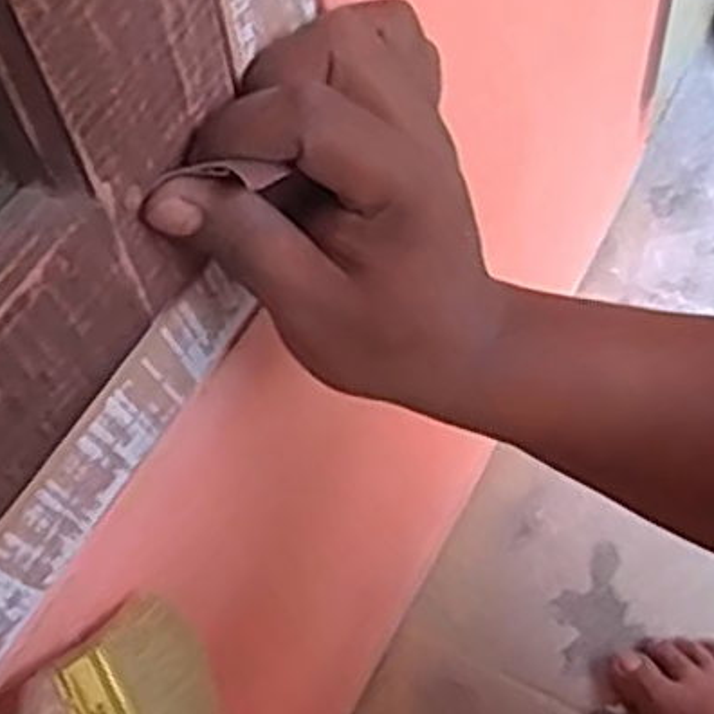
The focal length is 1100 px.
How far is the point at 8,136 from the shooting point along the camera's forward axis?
0.896 feet

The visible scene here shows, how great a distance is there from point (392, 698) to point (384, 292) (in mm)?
617

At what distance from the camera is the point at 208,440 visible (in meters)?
0.89

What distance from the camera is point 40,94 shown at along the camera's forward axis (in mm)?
265

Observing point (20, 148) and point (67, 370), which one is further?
point (67, 370)

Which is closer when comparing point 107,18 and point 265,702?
point 107,18

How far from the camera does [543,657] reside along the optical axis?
2.907 feet

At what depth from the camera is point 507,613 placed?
0.90 meters

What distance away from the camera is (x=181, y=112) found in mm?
317

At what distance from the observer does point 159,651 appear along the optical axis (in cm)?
39.3

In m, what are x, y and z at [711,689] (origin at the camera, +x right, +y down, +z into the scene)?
(0.265, 0.248, 0.812)

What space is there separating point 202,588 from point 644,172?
0.61 m

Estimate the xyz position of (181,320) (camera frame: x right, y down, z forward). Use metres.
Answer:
(-0.058, -0.012, 0.367)

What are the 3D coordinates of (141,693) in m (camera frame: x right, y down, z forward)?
(-0.071, 0.112, 0.375)

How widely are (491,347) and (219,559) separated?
0.56 meters

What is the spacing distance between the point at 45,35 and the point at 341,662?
0.71 meters

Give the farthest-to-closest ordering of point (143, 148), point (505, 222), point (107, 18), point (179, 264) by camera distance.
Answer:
point (505, 222) → point (179, 264) → point (143, 148) → point (107, 18)

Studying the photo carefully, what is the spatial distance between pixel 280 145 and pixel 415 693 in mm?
659

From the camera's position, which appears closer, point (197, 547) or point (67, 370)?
point (67, 370)

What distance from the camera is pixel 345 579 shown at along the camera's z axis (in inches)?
35.54

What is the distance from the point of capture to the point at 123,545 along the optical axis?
2.767ft

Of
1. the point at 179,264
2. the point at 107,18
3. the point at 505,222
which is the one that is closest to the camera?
the point at 107,18

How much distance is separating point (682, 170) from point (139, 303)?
2.910ft
